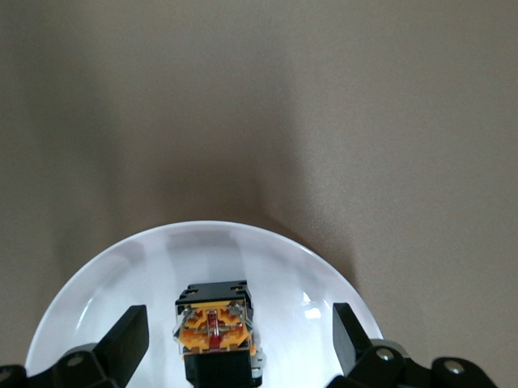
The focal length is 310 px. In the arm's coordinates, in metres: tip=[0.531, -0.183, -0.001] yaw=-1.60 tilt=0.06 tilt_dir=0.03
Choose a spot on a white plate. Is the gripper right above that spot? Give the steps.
White plate: pixel (146, 270)
Where the gripper would land: (240, 309)
Error right in the image ≈ -0.049 m
Error up in the image ≈ 0.022 m
Image right, in the arm's axes = (cos(yaw), sin(yaw)) = (cos(-1.60), sin(-1.60)) = (-0.029, -1.000)
Image up, in the arm's axes = (-sin(yaw), cos(yaw)) = (1.000, -0.029)
Move = error right · image right + error up · image up = -0.049 · (-0.029, -1.000) + 0.022 · (1.000, -0.029) = (0.023, 0.048) m
New position = tip + move = (0.531, -0.183) + (0.023, 0.048) = (0.554, -0.135) m
Distance to move = √(0.023² + 0.048²) = 0.053 m
Lined up (within 0.02 m)? 0.053 ≥ 0.02, so no
